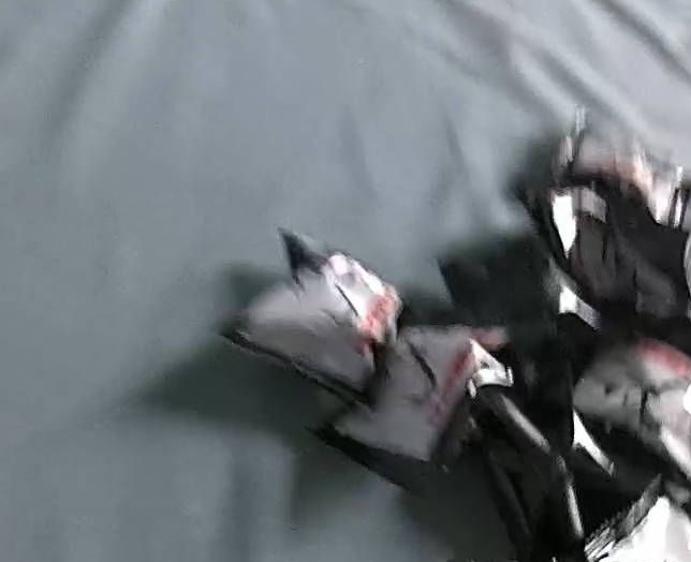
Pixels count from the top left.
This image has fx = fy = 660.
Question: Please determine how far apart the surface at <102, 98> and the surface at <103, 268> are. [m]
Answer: My estimate is 0.111 meters.

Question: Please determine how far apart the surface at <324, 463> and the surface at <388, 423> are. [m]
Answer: My estimate is 0.027 meters.

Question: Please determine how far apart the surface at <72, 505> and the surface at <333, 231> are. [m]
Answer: My estimate is 0.147 meters.

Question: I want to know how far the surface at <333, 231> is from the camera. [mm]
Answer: Around 274 millimeters.

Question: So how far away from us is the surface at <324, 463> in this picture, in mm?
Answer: About 213 millimeters from the camera.

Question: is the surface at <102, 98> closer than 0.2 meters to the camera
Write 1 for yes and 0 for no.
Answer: 0

